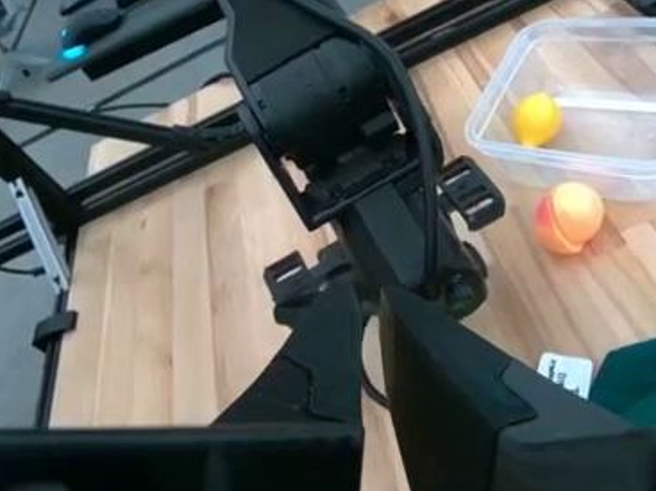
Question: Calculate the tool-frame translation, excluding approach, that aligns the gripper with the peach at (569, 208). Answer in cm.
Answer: 19.7cm to the right, then 10.1cm down.

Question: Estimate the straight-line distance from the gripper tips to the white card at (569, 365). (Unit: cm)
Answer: 36.6cm.

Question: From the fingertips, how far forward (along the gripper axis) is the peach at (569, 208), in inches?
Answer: 12.7in.

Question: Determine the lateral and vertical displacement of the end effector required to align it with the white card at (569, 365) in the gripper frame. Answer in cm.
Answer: 18.1cm to the right, then 19.4cm down.

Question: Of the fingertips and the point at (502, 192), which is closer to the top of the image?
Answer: The point at (502, 192).

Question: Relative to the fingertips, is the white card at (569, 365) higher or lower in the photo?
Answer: Lower.

